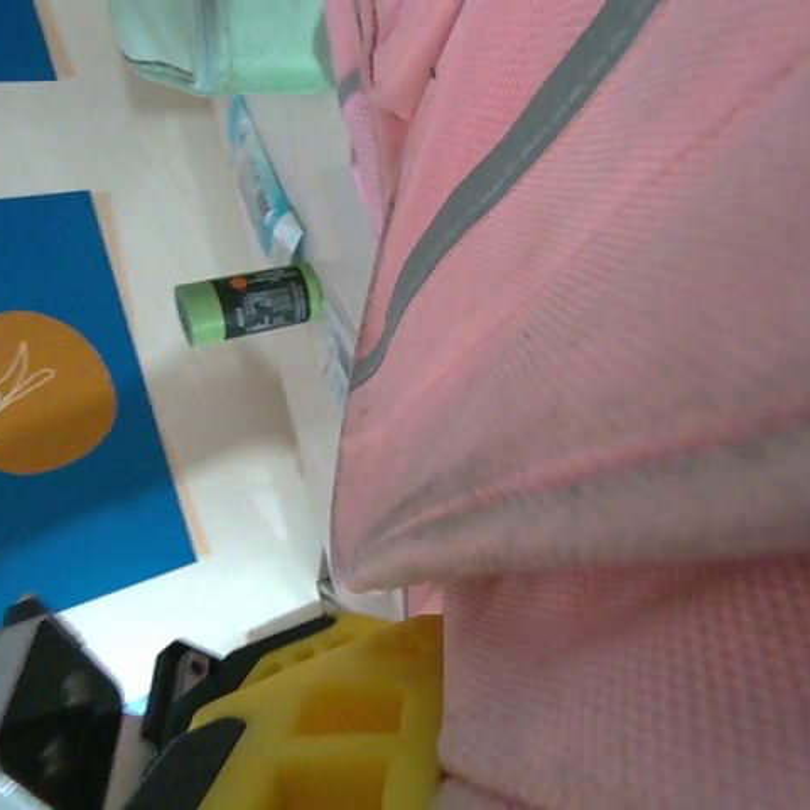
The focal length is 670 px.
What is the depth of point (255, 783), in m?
0.054
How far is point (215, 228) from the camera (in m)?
0.744
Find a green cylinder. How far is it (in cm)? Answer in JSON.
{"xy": [223, 307], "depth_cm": 51.2}
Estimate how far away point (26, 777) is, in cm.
14.7
